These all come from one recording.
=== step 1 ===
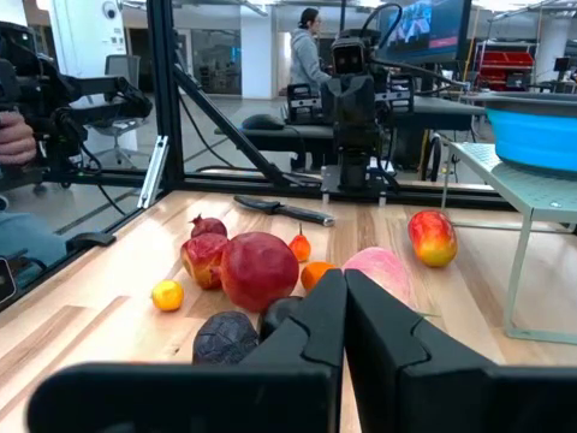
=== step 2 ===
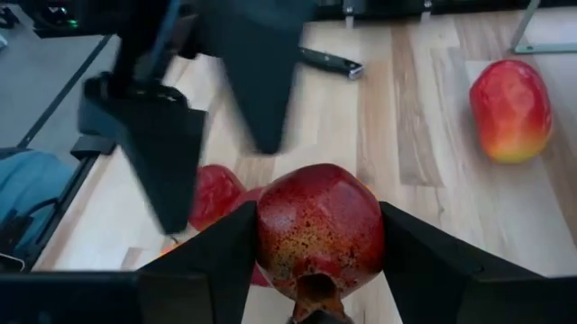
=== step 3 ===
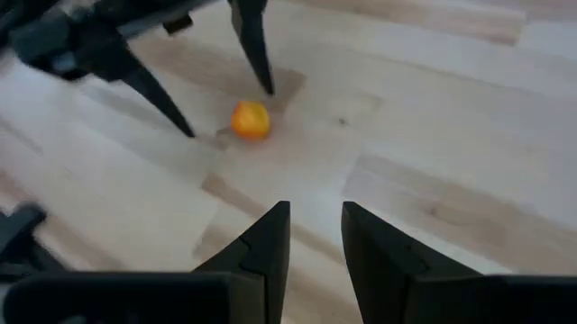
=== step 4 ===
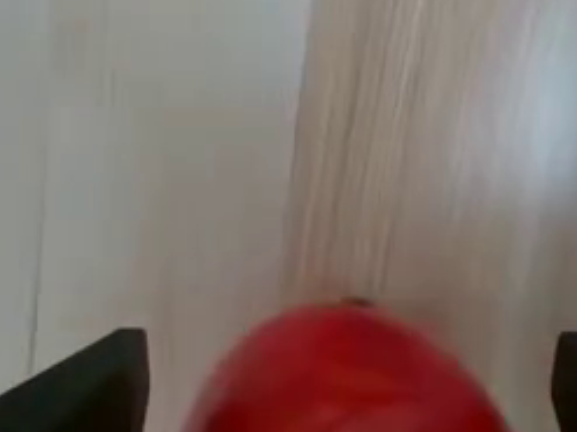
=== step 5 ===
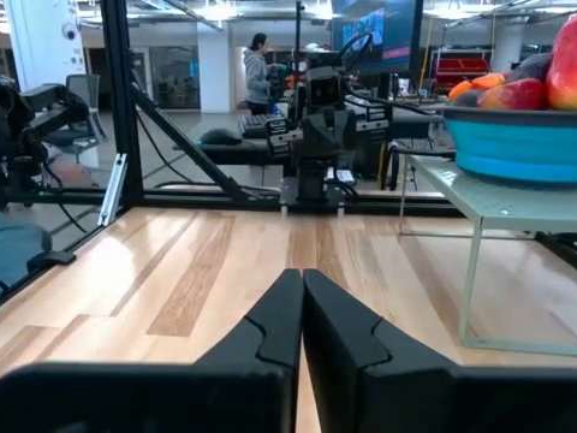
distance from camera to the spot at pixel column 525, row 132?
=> 0.397 m.
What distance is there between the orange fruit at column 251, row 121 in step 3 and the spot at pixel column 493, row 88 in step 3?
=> 0.189 m.
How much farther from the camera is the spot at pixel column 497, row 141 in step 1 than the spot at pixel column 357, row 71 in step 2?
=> 0.091 m.
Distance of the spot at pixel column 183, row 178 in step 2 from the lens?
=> 0.137 m.
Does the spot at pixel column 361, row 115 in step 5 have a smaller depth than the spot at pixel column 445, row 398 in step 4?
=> No.
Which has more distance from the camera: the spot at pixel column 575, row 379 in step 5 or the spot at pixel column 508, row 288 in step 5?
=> The spot at pixel column 508, row 288 in step 5.
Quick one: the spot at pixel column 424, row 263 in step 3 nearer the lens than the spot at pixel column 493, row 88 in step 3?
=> Yes.
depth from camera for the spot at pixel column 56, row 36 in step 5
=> 3.400 m.
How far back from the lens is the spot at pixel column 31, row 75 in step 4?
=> 0.135 m.
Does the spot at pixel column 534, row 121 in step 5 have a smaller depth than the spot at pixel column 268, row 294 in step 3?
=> No.
